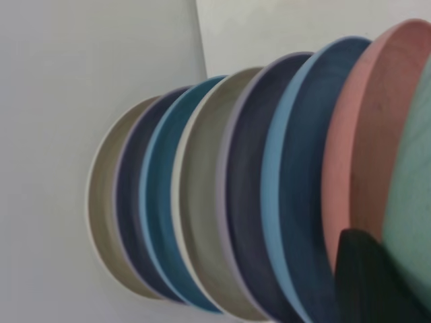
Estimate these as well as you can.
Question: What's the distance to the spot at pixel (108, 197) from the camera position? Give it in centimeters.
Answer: I'd say 34.0 cm.

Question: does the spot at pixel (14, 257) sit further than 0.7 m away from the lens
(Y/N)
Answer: N

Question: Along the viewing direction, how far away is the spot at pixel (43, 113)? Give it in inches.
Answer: Looks like 13.7 in.

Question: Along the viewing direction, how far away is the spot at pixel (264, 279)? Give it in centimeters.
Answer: Somewhere near 24.2 cm.

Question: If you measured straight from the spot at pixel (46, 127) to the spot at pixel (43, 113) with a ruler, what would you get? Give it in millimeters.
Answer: That's roughly 12 mm.

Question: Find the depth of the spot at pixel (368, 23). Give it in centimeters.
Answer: The camera is 36.7 cm from the spot at pixel (368, 23).

